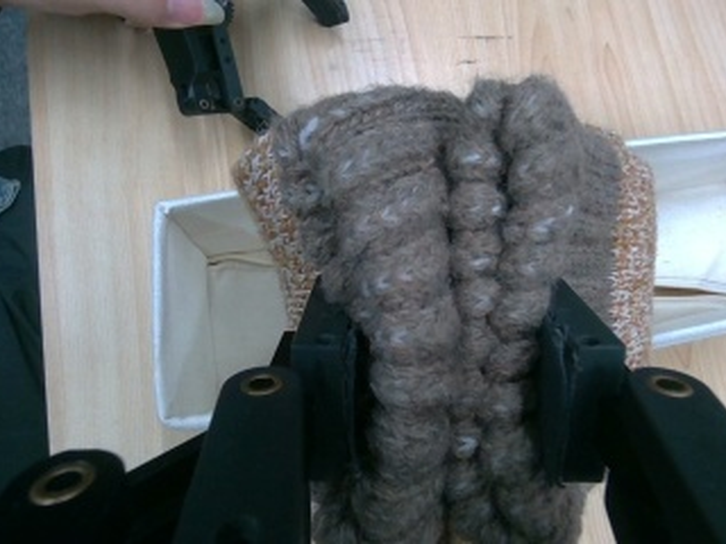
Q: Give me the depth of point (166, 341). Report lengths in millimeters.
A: 215 millimeters.
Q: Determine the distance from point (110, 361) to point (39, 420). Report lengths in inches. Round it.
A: 4 inches.
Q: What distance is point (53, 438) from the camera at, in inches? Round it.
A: 11 inches.
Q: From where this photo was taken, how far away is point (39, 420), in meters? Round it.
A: 0.35 meters.
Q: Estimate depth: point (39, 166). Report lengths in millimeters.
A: 322 millimeters.
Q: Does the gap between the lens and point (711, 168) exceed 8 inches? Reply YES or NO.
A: YES.
